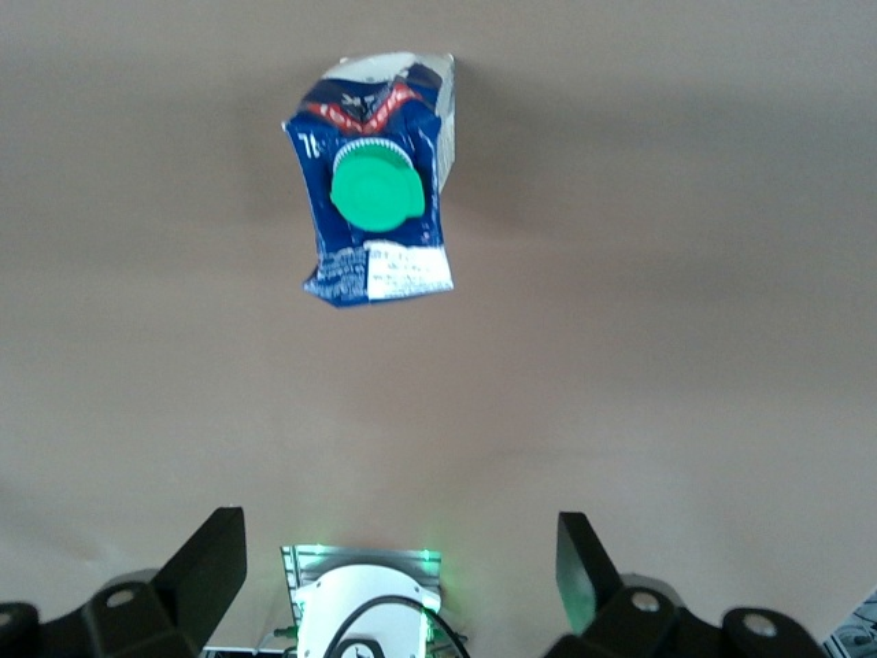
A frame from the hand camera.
What would it take, sideways and vertically, for the arm to point at the green cap? Report lengths in cm. I'd say 1.3 cm left and 10.5 cm up.
Along the line the hand is pointing, how far ahead of the fingertips does the green cap lie? Report lengths in cm. Approximately 4.5 cm.
